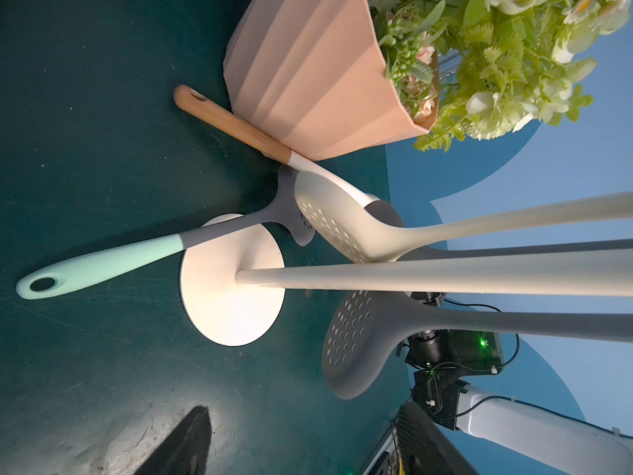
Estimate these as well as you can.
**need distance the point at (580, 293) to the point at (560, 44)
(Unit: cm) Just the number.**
21.0

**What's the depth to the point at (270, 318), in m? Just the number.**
0.323

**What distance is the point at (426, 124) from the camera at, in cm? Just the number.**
29.2

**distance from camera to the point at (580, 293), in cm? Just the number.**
12.8

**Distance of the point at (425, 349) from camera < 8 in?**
No

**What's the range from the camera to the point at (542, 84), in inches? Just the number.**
9.4

